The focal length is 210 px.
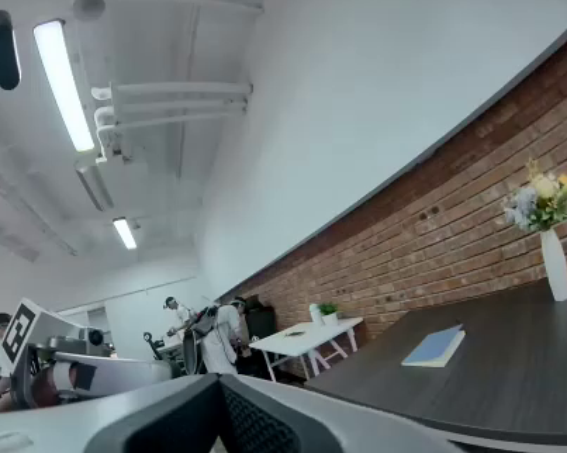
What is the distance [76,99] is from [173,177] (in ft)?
5.99

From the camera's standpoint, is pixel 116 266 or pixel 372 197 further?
pixel 116 266

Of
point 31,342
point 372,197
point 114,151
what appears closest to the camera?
point 31,342

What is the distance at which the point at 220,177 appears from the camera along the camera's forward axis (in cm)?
277.4

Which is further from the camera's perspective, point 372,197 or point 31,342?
point 372,197

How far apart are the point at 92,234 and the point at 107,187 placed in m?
2.28

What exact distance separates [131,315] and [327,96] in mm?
5000

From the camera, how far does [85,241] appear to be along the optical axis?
3.21 meters

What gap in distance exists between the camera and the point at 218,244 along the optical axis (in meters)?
3.40

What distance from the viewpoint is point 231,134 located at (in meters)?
2.30

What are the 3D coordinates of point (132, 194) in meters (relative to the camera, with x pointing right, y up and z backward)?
(-1.783, 0.472, -2.214)

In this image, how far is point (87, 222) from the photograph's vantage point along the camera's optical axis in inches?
111.84

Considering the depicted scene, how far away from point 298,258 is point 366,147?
1.11 metres

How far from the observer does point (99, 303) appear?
130.28 inches

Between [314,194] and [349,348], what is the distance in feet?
3.51

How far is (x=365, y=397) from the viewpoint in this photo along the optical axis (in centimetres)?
48.1

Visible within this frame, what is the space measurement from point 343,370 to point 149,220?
153.86 inches

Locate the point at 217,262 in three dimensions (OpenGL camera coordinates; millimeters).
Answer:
(-1185, -634, -3715)

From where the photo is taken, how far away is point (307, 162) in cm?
148.7

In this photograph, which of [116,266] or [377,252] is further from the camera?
[116,266]

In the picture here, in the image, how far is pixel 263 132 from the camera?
71.43 inches

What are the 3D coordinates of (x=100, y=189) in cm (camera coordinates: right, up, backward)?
(-197.1, 53.0, -185.4)

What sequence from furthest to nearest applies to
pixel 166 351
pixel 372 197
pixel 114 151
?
pixel 166 351
pixel 114 151
pixel 372 197
